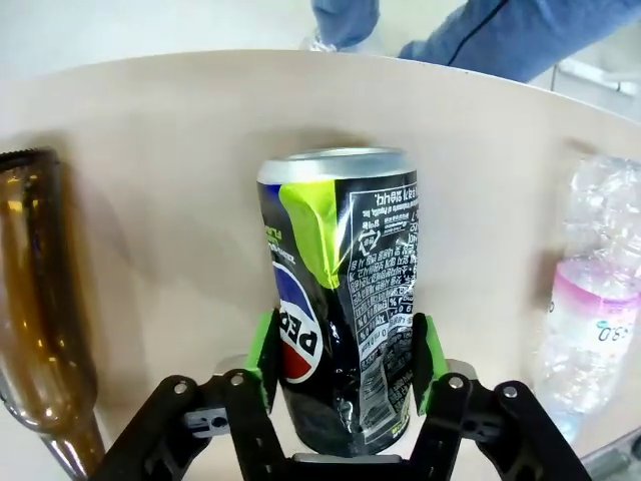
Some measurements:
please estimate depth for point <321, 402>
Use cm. 12.0 cm.
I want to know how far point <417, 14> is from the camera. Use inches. Its depth is about 29.0 in.
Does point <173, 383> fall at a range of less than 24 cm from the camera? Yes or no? yes
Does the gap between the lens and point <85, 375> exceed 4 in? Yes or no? yes
